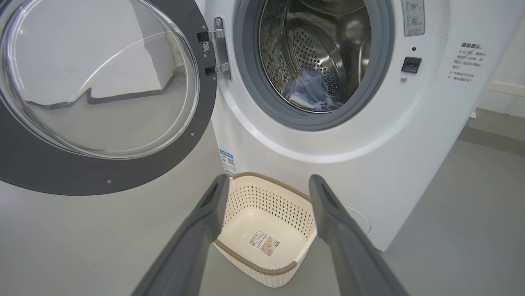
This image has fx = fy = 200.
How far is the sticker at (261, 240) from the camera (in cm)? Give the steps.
Actual size ≈ 7.1 cm
Edge pixels: (253, 235), (275, 249)
Size in pixels = sqrt((275 - 253)^2 + (249 - 235)^2) = 26 px
Distance from the camera = focal length * actual size / size in pixels = 200 * 7.1 / 26 = 54.6 cm
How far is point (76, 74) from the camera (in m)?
0.306
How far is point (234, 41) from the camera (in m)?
0.440
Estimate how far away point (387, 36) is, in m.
0.275
